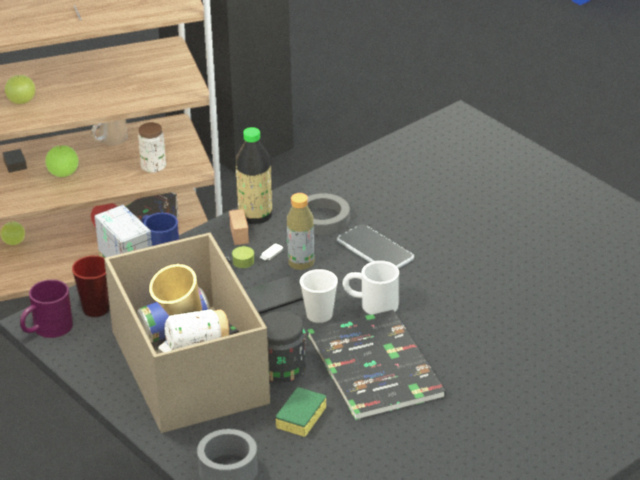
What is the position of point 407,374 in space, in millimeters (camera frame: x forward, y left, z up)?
(3190, -155, -239)

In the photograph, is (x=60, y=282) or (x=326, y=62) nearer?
(x=60, y=282)

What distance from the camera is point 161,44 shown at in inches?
178.22

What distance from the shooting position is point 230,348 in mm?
3050

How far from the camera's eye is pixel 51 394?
13.712ft

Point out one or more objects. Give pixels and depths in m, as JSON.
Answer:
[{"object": "bottle", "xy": [254, 179], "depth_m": 3.530}, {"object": "cap", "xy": [243, 257], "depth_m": 3.468}]

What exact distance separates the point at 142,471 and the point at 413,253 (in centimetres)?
88.0

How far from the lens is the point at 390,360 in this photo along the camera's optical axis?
3222mm

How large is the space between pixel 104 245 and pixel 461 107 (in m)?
0.960

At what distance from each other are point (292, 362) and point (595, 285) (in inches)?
24.91

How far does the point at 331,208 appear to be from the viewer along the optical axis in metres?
3.631

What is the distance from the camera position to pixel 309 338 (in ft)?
10.818

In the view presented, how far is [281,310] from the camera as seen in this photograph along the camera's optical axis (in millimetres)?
3367

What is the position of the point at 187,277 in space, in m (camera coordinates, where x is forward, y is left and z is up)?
(3.140, 0.231, -0.065)

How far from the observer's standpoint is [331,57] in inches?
212.82

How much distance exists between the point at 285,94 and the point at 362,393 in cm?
186.5

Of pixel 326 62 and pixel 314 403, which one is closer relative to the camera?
pixel 314 403

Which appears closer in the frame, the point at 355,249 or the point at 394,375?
the point at 394,375
